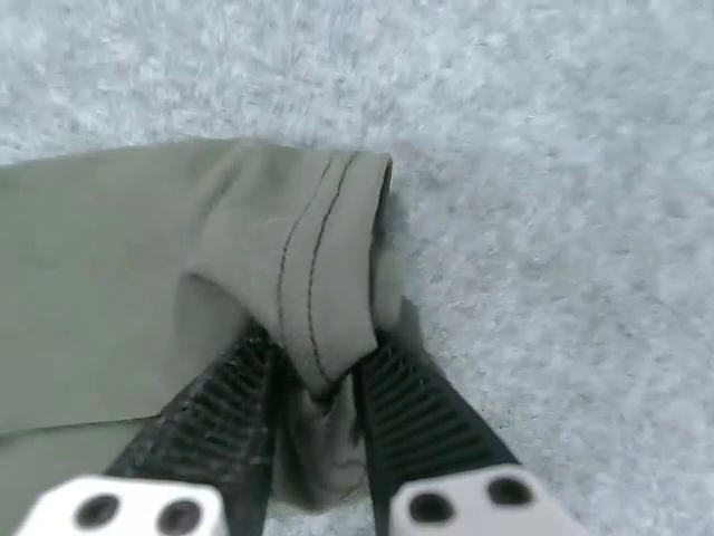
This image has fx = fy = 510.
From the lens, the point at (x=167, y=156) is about 6.3 inches away.
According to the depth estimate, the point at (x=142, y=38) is 7.0 inches from the camera.
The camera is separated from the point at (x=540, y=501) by 2.9 inches.
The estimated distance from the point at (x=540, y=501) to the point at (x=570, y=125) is 6.6 inches.
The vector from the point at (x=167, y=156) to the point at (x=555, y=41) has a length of 6.0 inches.
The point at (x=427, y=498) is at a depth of 3.0 inches.
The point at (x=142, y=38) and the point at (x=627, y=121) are 7.4 inches apart.
